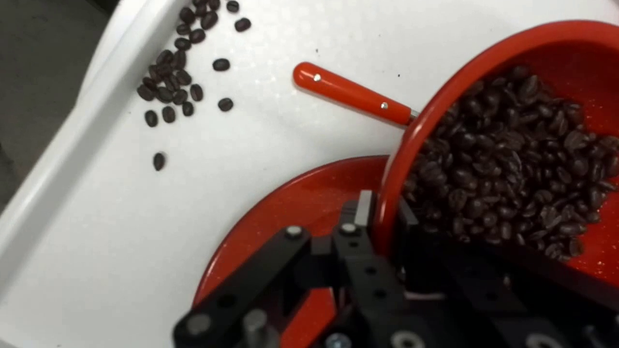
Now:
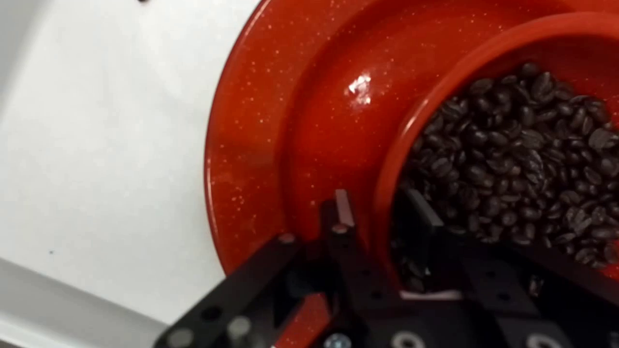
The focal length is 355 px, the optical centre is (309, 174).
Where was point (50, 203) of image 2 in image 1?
[66, 308]
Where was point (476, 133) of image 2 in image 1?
moved
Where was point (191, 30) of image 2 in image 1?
[191, 191]
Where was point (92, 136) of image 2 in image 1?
[106, 260]
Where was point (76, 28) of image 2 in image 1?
[107, 185]
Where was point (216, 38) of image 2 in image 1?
[209, 198]
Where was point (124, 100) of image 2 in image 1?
[134, 236]
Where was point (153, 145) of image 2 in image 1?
[151, 269]
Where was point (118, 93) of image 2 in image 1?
[131, 231]
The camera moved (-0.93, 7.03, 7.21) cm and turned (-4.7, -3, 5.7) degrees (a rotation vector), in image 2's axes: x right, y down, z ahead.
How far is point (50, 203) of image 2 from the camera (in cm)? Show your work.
In image 1: (66, 308)
Lens distortion: small
With the camera's turn undone = (66, 308) rotated by (4.7, 3, -5.7) degrees = (111, 293)
Parallax in y = 293 - 203 = 90 px
Pixels from centre = 293 - 174 = 119 px
Depth = (focal length * move down - pixels from centre * move ahead) / parallax = (355 * 7.03 - 119 * 7.21) / 90 = (2495.65 - 857.99) / 90 = 1637.66 / 90 = 18.2 cm
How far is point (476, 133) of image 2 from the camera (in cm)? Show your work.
In image 1: it moved, so can't triangulate
Estimated depth: about 16.7 cm
